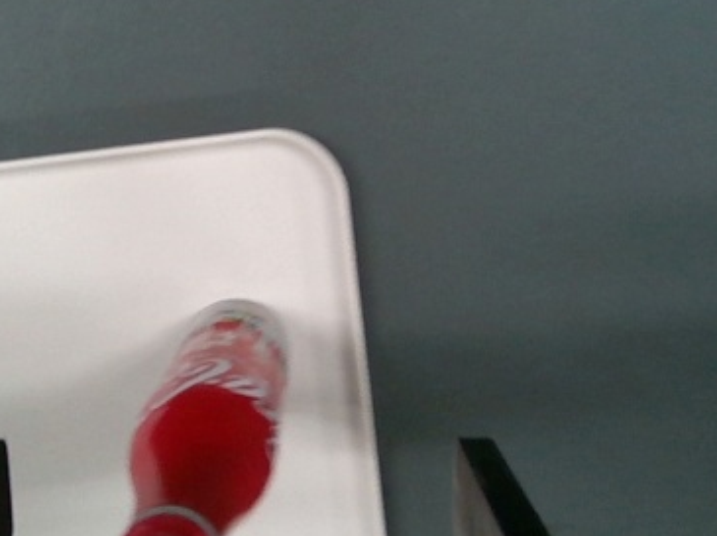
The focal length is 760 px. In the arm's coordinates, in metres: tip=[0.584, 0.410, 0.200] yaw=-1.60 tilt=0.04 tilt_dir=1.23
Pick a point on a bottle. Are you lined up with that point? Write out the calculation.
Bottle: pixel (205, 438)
Where the gripper would land: (270, 252)
Offset right in the picture ≈ -0.016 m
Offset up in the picture ≈ -0.035 m
Picture right, in the arm's axes = (cos(yaw), sin(yaw)) = (cos(-1.60), sin(-1.60)) = (-0.029, -1.000)
Picture up, in the arm's axes = (-sin(yaw), cos(yaw)) = (1.000, -0.029)
Move = offset right * picture right + offset up * picture up = -0.016 * (-0.029, -1.000) + (-0.035) * (1.000, -0.029) = (-0.035, 0.017) m
Target = tip + move = (0.584, 0.410) + (-0.035, 0.017) = (0.549, 0.427) m
Distance to move = sqrt((-0.035)^2 + 0.017^2) = 0.039 m
Lined up (within 0.02 m)? 0.039 >= 0.02, so no
